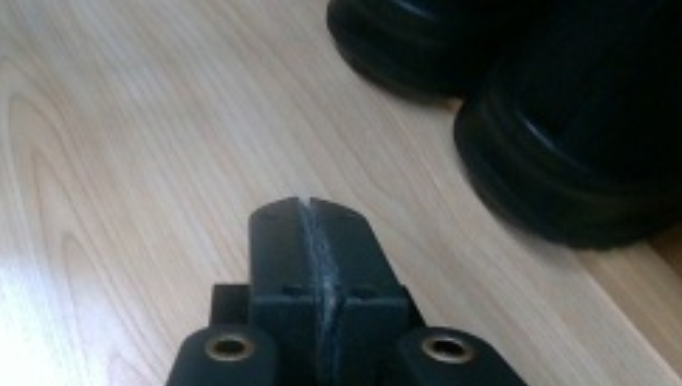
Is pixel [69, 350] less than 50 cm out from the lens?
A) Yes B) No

A

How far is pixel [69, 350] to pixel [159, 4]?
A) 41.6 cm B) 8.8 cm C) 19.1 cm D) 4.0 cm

C

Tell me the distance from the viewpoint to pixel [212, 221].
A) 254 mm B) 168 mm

A

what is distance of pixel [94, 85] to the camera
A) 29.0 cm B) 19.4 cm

A

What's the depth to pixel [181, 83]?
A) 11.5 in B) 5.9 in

A

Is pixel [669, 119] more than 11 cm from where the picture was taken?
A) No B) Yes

B

